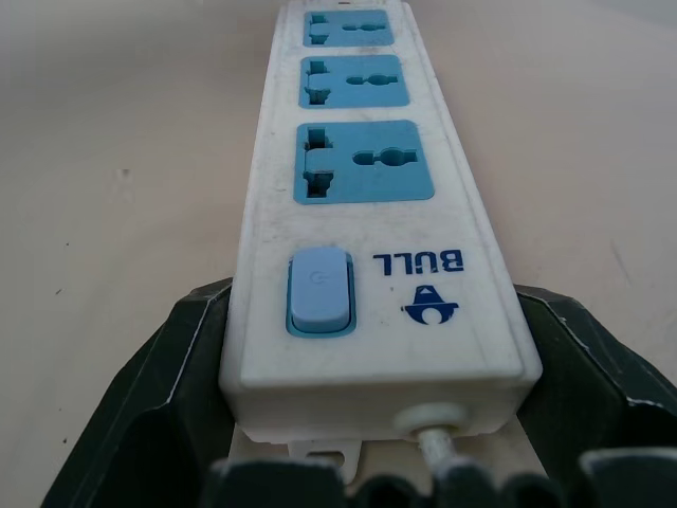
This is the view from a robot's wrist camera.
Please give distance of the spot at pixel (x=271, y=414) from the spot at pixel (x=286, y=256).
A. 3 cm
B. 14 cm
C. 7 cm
A
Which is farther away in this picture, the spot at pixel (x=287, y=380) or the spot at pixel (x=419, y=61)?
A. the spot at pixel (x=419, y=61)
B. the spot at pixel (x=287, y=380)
A
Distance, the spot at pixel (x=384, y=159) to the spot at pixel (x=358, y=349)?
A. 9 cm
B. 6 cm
B
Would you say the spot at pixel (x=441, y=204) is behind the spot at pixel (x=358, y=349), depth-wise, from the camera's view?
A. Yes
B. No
A
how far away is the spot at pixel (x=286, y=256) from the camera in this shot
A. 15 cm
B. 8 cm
B
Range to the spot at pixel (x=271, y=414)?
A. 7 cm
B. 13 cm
A
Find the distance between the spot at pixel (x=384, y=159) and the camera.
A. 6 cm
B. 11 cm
B
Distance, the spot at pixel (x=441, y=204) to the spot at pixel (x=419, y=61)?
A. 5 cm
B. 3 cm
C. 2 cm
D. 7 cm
D
